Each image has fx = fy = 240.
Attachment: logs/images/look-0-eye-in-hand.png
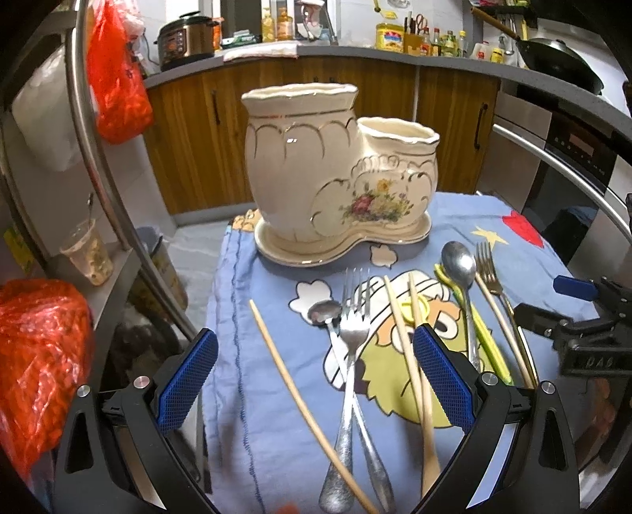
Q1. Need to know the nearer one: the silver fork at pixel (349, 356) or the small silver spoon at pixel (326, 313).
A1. That would be the silver fork.

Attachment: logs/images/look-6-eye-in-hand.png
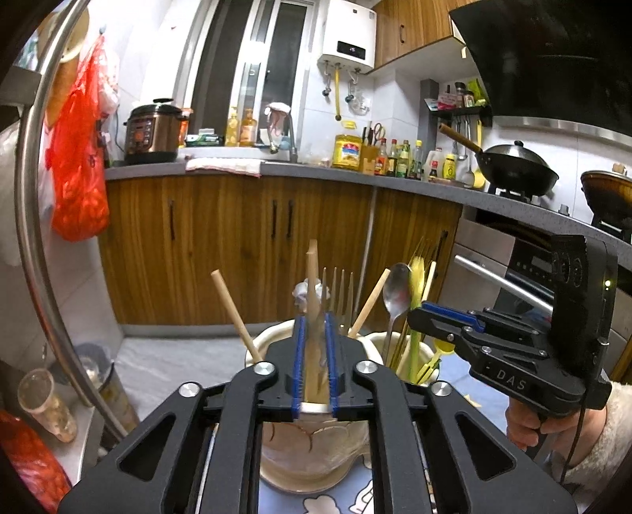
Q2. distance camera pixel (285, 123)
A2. Approximately 118.0cm.

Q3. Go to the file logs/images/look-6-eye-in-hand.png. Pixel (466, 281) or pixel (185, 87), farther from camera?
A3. Pixel (185, 87) is further away.

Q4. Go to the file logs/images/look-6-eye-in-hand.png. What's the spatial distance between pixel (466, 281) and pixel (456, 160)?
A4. Approximately 88.5cm.

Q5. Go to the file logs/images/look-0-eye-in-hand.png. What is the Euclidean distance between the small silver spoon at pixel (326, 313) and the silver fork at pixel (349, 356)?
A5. 4.0cm or so.

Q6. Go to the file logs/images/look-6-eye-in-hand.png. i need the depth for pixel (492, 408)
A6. 23.2cm or so.

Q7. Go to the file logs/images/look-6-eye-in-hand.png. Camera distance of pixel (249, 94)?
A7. Looks like 127.1cm.

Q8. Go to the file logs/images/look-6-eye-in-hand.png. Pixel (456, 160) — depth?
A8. It's about 110.9cm away.

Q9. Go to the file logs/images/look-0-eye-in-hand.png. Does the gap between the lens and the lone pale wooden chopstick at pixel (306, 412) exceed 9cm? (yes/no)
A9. Yes.

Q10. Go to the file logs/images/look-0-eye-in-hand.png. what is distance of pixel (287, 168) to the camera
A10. It's roughly 14.7cm from the lens.

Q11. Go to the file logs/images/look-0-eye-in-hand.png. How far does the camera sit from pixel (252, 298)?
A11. Its depth is about 20.0cm.

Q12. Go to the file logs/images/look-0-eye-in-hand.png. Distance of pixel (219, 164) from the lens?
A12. Approximately 94.3cm.

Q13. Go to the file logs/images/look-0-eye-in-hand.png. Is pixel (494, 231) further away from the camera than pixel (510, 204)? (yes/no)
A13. No.

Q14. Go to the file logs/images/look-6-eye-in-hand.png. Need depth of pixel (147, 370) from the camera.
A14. That's 76.0cm.

